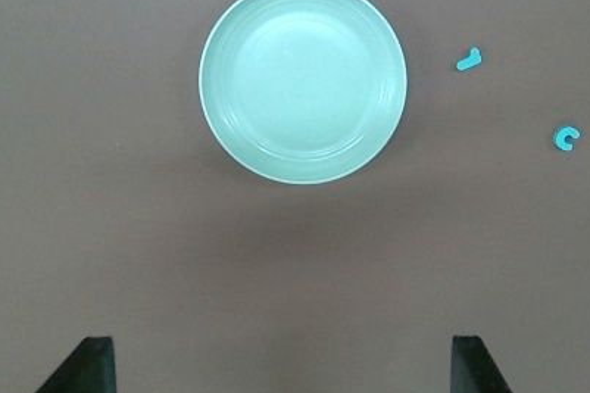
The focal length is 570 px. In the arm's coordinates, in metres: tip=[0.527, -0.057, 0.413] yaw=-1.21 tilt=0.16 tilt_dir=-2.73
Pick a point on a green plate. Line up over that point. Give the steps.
Green plate: pixel (302, 71)
Spot straight below the gripper: (306, 95)
Gap right in the picture ≈ -0.003 m
Gap up in the picture ≈ 0.024 m
Picture right, in the arm's axes = (cos(yaw), sin(yaw)) = (cos(-1.21), sin(-1.21)) = (0.353, -0.936)
Picture up, in the arm's axes = (-sin(yaw), cos(yaw)) = (0.936, 0.353)
Move = gap right * picture right + gap up * picture up = -0.003 * (0.353, -0.936) + 0.024 * (0.936, 0.353) = (0.021, 0.011) m
New position = tip + move = (0.527, -0.057) + (0.021, 0.011) = (0.548, -0.046) m
Distance to move = sqrt(0.021^2 + 0.011^2) = 0.024 m
Already lined up (within 0.02 m)? 0.024 >= 0.02, so no
